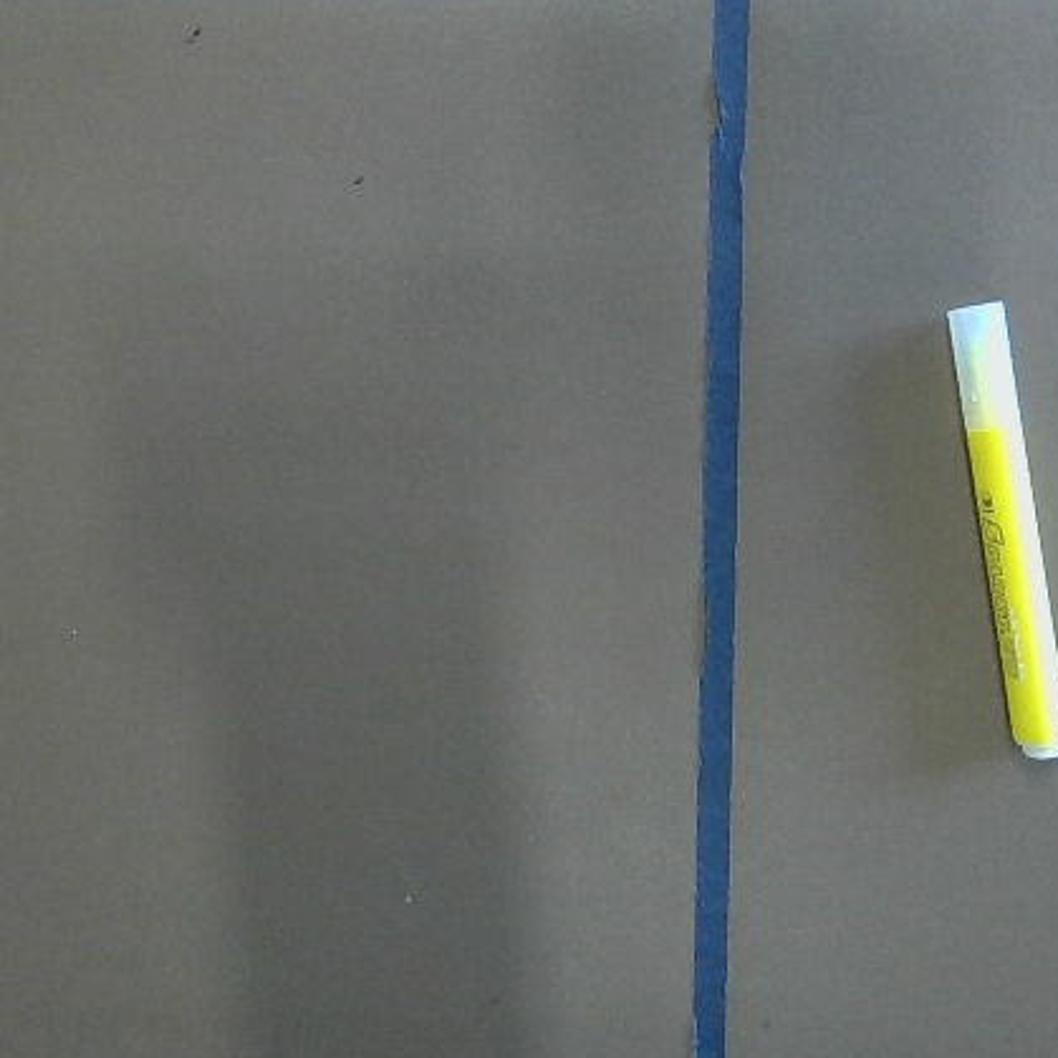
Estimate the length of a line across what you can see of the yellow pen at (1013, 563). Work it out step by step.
Actual size: about 13.4 cm
Edge pixels: (974, 305), (1044, 759)
Size in pixels = sqrt((1044 - 974)^2 + (759 - 305)^2) = 459 px
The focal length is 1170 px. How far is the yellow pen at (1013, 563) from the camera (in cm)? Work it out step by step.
Distance = focal length * actual size / size in pixels = 1170 * 13.4 / 459 = 34.2 cm
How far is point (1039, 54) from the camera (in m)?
0.337
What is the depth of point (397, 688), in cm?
35.5
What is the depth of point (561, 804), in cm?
35.5
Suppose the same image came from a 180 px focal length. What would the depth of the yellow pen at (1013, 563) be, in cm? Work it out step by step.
Distance = focal length * actual size / size in pixels = 180 * 13.4 / 459 = 5.3 cm
